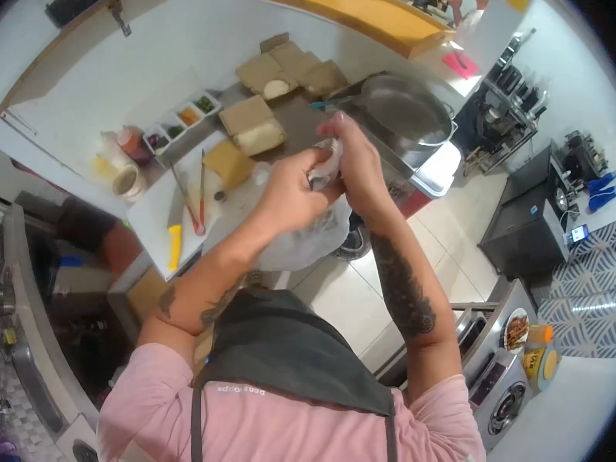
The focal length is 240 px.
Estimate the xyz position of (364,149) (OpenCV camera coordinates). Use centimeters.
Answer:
(6.6, -9.3, 25.6)

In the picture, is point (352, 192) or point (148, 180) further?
point (148, 180)

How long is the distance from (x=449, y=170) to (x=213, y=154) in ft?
2.465

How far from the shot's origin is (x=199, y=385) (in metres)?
0.195

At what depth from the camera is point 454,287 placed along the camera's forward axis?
154.1cm

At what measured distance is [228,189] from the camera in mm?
679

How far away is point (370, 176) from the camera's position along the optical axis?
10.15 inches

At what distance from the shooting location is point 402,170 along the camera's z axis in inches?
24.68

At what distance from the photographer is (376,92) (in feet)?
1.886

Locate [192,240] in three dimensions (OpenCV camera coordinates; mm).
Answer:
(-334, 25, 635)

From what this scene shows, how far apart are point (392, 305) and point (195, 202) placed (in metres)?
0.612

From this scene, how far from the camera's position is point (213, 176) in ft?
2.246

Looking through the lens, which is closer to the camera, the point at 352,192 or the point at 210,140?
the point at 352,192

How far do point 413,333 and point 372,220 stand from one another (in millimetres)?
168

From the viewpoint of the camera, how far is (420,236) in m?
1.435

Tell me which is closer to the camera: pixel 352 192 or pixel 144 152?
pixel 352 192

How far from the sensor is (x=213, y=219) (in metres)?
0.659

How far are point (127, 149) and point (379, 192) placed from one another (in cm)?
79.5

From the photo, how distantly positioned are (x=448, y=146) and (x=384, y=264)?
55.3 centimetres

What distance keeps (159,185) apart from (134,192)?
0.101m

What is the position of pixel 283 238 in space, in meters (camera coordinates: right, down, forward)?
(-0.045, 0.013, 0.439)
